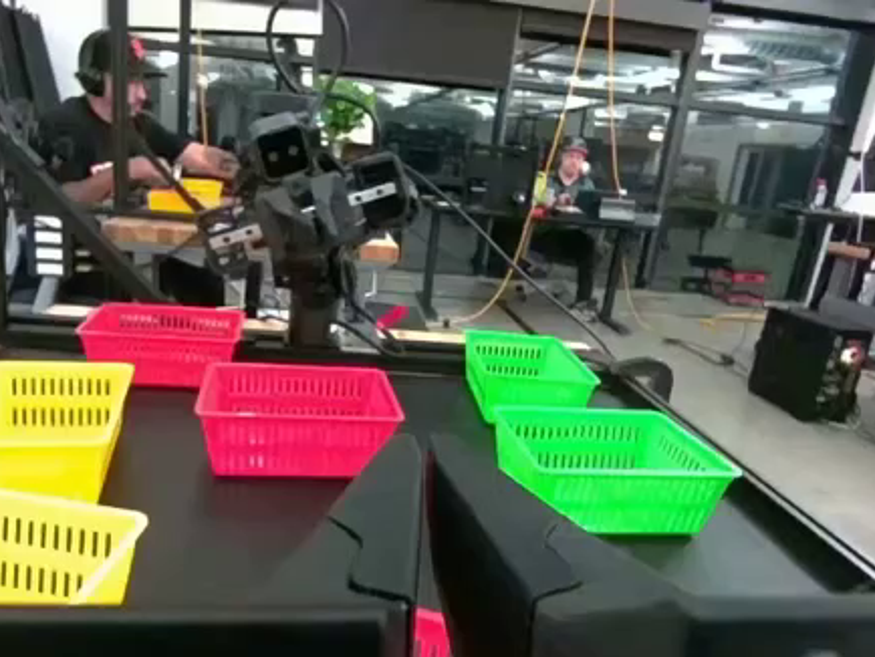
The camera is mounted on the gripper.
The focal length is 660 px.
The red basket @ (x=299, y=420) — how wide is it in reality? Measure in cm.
14.5
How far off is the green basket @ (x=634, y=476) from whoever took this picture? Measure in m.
0.436
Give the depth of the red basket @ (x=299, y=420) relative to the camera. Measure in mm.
465
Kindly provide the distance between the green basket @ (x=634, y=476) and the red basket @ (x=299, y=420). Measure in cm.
23.0
